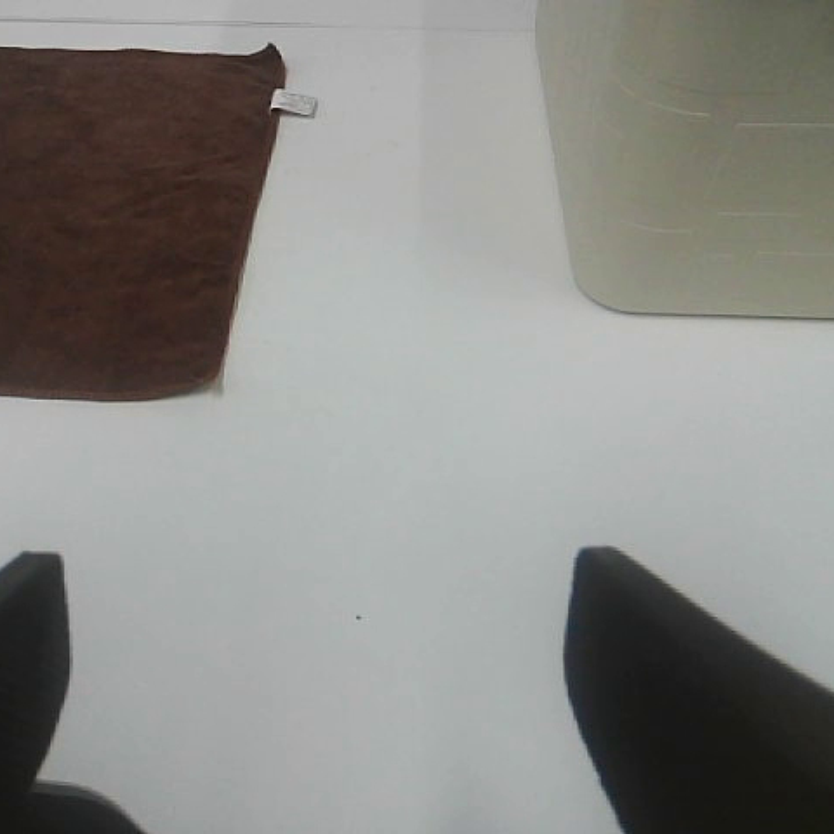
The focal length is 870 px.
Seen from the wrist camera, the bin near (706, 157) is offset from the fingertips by 17.7 cm right.
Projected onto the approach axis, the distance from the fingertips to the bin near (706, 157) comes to 28.9 cm.
